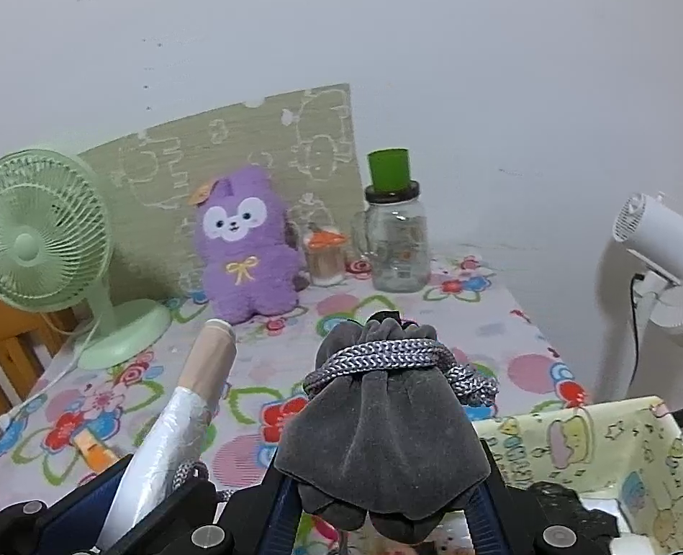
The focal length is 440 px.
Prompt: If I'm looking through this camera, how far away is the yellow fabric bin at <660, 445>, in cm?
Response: The camera is separated from the yellow fabric bin at <660, 445> by 20.1 centimeters.

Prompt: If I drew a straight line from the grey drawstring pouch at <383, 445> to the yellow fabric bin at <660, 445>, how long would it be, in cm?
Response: From the grey drawstring pouch at <383, 445> to the yellow fabric bin at <660, 445> it is 21.9 centimeters.

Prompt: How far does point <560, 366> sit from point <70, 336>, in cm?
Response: Measured point to point, point <70, 336> and point <560, 366> are 76.0 centimeters apart.

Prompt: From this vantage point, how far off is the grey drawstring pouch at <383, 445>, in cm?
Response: From the viewpoint of this photo, the grey drawstring pouch at <383, 445> is 9.3 centimeters away.

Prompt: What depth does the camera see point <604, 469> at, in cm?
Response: As far as I can tell, point <604, 469> is 23.6 centimeters from the camera.

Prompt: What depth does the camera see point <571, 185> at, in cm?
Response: As far as I can tell, point <571, 185> is 69.3 centimeters from the camera.

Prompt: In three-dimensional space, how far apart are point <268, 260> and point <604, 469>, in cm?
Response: The segment joining point <268, 260> and point <604, 469> has a length of 47.0 centimeters.

